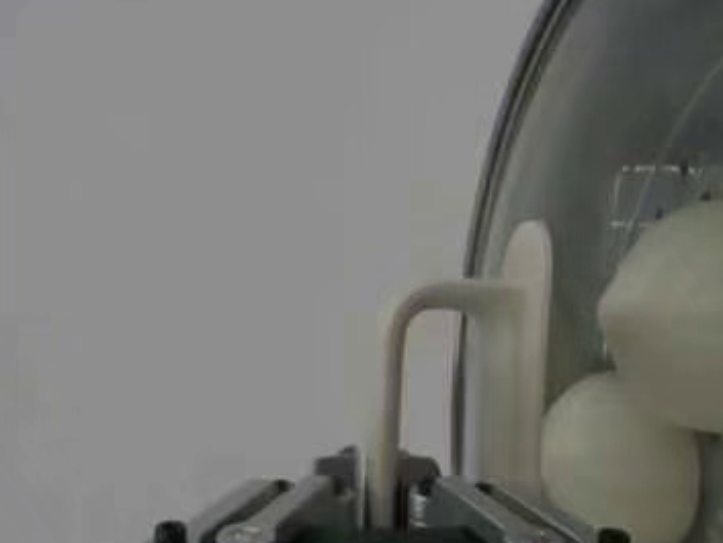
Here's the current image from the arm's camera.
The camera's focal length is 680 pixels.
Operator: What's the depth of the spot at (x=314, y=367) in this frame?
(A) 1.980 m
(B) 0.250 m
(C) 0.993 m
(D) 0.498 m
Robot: D
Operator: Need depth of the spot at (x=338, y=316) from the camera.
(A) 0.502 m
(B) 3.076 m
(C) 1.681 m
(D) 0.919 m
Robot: A
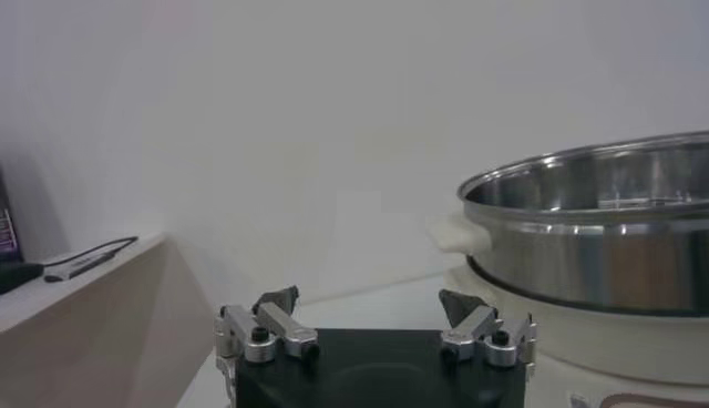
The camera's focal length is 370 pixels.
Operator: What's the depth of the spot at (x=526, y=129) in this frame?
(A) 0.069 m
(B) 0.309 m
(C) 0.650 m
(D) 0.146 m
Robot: C
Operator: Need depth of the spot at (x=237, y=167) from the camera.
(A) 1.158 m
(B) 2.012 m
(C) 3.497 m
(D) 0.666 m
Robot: D
